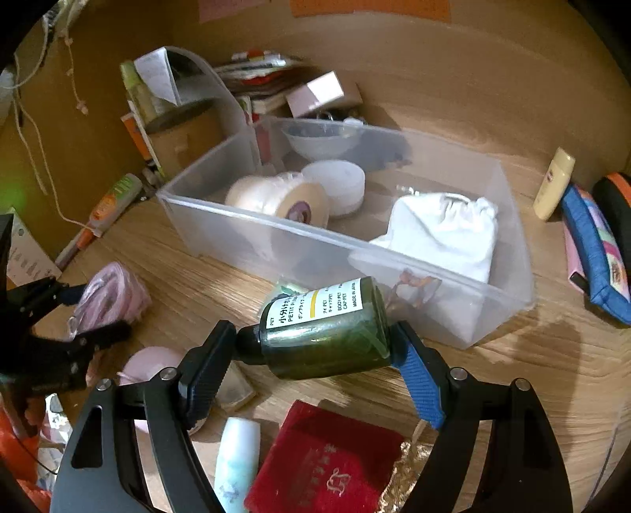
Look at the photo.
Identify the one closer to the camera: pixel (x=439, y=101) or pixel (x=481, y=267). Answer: pixel (x=481, y=267)
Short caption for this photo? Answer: Gripper holding a bottle over a cluttered desk
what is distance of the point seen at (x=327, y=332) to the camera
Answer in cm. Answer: 9 centimetres
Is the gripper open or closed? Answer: Partly open, gripping a bottle
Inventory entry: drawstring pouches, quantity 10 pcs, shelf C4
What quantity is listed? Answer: 10 pcs
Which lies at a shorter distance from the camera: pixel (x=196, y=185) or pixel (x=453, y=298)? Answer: pixel (x=453, y=298)
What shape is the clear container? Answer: Rectangular, open-topped
